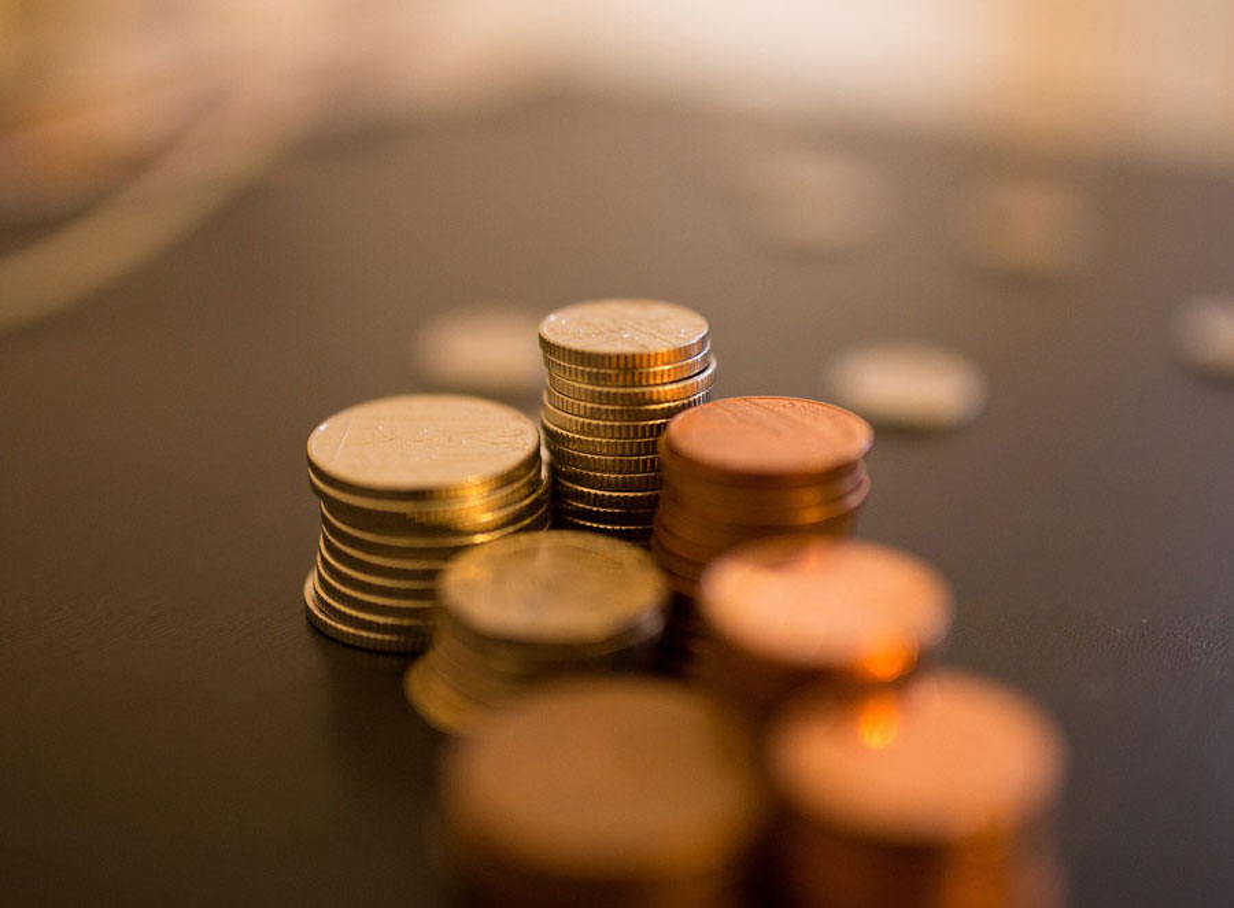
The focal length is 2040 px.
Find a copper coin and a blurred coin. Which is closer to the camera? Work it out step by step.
Copper coin: at (603, 785), depth ≈ 13.5 cm
Blurred coin: at (906, 386), depth ≈ 24.6 cm
Depths: 13.5 < 24.6
Closer to the camera: copper coin
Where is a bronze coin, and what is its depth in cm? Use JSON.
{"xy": [768, 436], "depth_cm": 16.9}
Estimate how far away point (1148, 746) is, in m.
0.17
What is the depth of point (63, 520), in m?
0.21
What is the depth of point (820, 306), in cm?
28.2
